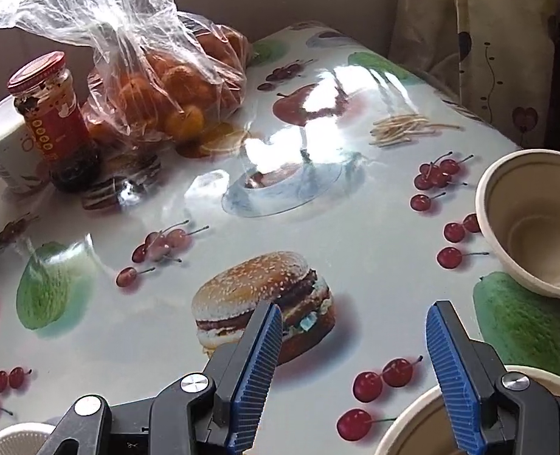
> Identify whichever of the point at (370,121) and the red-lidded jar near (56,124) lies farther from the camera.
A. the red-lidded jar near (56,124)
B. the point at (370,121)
B.
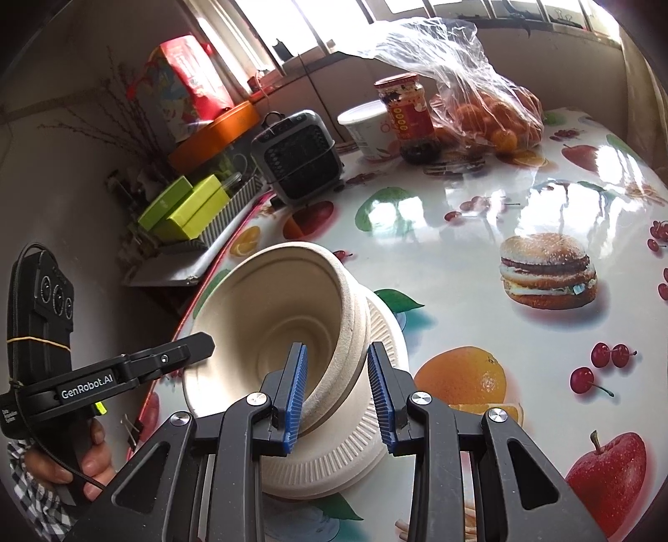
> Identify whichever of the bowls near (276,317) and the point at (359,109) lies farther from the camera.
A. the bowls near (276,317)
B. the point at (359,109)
B.
